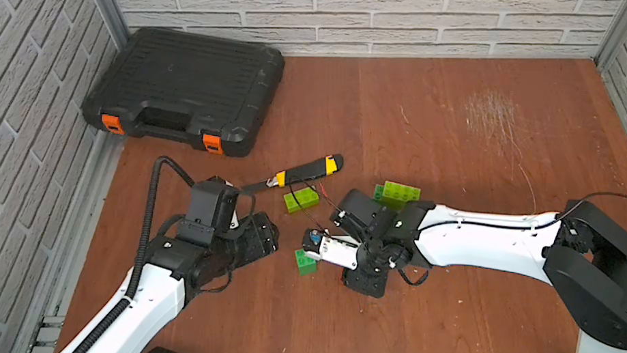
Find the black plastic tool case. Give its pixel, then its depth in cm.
(170, 84), 107.9 cm
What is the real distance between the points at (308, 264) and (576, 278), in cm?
50.7
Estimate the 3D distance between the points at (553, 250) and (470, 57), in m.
0.813
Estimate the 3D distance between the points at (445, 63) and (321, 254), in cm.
63.8
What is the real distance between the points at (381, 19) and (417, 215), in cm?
64.5
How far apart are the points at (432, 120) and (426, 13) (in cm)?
26.1
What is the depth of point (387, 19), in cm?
119.1
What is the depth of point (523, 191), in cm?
100.3
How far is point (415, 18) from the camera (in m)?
1.188
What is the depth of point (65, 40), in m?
0.984
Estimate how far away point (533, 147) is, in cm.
107.2
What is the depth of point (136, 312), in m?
0.517
